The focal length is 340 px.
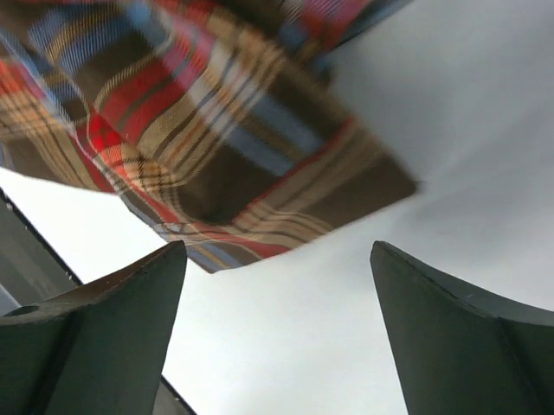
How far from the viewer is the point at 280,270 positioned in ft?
0.68

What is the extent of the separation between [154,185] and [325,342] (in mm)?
146

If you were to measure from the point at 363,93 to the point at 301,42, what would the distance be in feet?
0.11

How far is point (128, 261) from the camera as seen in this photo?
0.27 metres

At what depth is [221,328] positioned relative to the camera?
0.26 metres

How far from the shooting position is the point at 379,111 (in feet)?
0.48

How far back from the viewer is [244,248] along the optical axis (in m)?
0.18

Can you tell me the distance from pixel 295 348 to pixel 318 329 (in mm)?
30

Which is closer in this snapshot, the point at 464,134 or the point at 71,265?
the point at 464,134

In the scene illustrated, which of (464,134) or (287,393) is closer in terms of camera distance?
(464,134)

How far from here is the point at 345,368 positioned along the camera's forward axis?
0.736 feet

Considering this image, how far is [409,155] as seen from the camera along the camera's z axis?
5.85 inches

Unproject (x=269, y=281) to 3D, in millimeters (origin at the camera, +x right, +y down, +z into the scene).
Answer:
(-6, 48, 215)

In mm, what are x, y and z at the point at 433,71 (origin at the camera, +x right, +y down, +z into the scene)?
(60, -52, 131)

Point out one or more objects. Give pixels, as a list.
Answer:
- cloth (216, 147)

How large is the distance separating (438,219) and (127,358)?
137 mm

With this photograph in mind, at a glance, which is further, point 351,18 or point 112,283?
point 351,18

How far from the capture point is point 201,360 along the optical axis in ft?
0.94
